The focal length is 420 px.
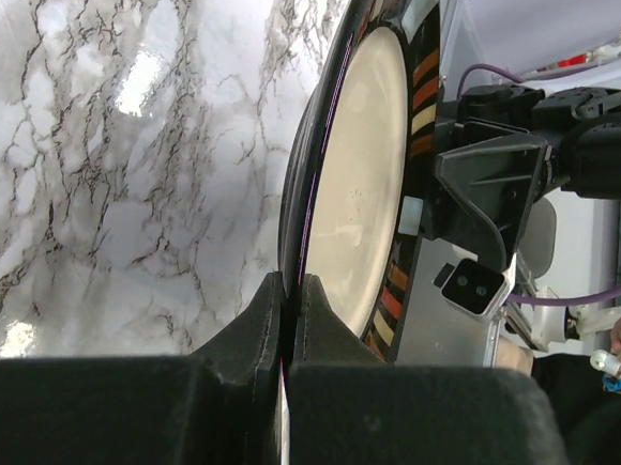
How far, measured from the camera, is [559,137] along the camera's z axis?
35.6 cm

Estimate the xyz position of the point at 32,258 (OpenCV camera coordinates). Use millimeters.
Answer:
(-148, 14, 222)

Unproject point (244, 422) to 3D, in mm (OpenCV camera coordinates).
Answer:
(-8, 24, 53)

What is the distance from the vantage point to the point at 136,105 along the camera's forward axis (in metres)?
0.265

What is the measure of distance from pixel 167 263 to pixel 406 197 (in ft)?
0.551

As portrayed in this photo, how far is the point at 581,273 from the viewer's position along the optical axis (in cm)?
214.7

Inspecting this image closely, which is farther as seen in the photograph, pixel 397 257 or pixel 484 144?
pixel 397 257

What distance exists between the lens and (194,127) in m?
0.299

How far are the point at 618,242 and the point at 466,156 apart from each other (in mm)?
2347

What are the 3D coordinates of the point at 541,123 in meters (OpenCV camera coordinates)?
(0.214, -0.101, 0.383)

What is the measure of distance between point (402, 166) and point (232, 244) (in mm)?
144

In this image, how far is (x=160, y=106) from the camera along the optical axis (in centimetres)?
27.8

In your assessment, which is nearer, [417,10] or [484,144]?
[417,10]

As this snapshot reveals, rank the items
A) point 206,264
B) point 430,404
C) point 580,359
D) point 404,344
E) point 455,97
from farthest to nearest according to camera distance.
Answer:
1. point 580,359
2. point 455,97
3. point 404,344
4. point 206,264
5. point 430,404

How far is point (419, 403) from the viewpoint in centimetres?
3.2

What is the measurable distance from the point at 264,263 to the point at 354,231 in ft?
0.471

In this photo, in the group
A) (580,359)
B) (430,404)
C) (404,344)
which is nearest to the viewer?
(430,404)

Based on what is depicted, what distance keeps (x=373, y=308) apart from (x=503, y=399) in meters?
0.232

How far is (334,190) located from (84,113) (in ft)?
0.511

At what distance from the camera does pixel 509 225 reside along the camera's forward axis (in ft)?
0.948

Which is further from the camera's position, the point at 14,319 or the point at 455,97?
the point at 455,97

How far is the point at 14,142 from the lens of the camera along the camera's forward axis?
21.4 centimetres

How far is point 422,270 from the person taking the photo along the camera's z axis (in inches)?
23.56
